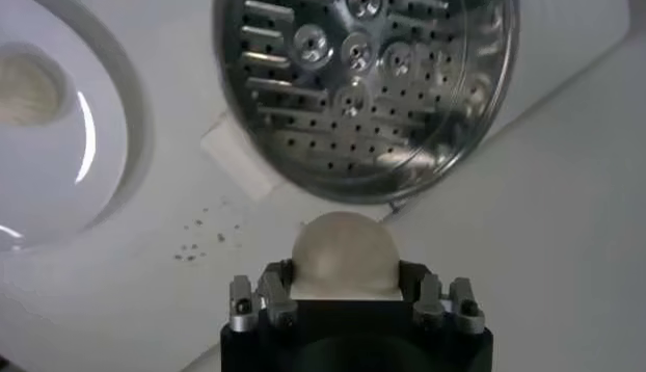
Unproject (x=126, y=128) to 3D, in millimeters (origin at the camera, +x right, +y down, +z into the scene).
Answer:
(-248, -73, 431)

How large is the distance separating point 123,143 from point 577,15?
0.787 meters

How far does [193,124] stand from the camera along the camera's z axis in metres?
0.479

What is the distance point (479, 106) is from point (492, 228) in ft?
1.019

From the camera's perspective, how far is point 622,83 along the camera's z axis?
0.599 metres

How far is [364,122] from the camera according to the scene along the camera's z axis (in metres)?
0.395

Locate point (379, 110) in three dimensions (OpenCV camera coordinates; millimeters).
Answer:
(66, -87, 394)

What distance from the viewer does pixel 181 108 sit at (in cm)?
46.9

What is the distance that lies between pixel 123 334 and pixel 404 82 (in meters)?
0.565

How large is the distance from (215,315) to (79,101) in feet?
1.244

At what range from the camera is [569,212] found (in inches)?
24.41

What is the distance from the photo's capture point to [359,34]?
0.366 m

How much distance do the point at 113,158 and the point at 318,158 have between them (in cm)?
27.0

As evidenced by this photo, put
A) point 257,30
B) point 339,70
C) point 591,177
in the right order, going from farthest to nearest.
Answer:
1. point 591,177
2. point 339,70
3. point 257,30

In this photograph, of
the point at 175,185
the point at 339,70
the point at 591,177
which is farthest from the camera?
the point at 591,177

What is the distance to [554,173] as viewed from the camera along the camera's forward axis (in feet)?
1.904

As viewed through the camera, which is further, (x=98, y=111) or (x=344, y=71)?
(x=98, y=111)

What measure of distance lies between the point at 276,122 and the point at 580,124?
54.5 centimetres

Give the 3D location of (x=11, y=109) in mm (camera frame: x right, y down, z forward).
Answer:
(-372, -91, 411)

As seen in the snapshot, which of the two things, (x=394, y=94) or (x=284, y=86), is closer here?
(x=284, y=86)

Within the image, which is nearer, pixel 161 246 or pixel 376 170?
pixel 376 170

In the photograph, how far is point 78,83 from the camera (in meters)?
0.415

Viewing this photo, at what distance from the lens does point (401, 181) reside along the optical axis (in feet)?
1.200
